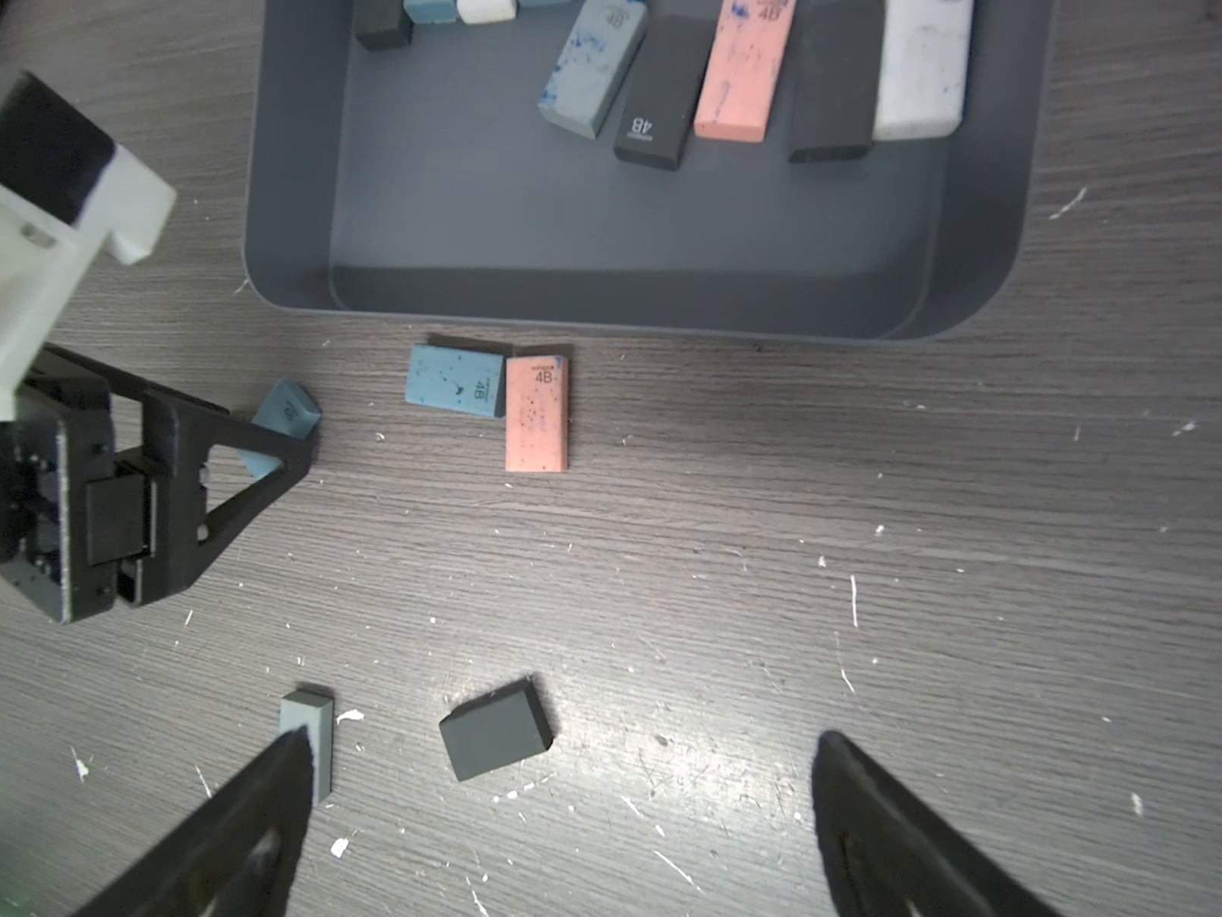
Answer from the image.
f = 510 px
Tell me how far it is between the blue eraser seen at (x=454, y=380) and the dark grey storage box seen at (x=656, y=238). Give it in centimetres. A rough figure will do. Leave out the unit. 10
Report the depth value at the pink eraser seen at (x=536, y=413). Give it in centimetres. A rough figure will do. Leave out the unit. 21
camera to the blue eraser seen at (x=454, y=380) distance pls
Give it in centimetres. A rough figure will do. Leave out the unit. 22
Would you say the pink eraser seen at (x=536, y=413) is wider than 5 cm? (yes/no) No.
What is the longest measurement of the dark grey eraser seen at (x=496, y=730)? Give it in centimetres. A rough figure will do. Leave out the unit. 5
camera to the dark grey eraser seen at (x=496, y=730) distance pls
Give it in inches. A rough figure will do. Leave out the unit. 8
